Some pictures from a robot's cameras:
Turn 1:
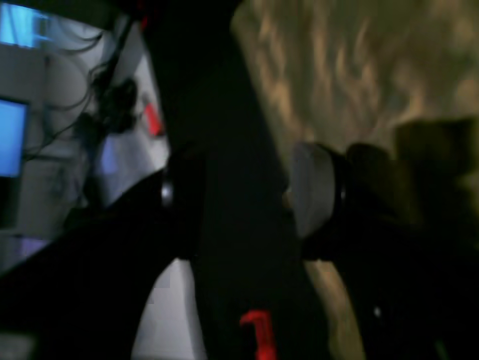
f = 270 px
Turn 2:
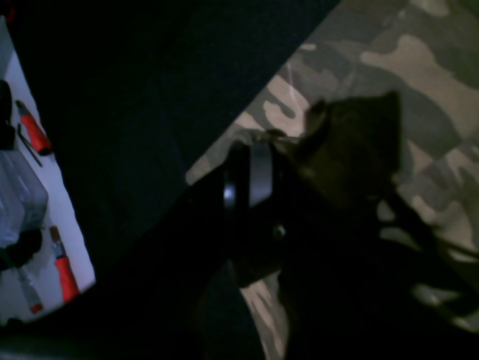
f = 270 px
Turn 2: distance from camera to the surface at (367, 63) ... 14.1 cm
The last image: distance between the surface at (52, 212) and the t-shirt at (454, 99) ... 46.8 cm
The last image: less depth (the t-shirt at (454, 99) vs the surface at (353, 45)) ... the t-shirt at (454, 99)
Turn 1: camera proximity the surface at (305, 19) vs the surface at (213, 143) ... the surface at (305, 19)
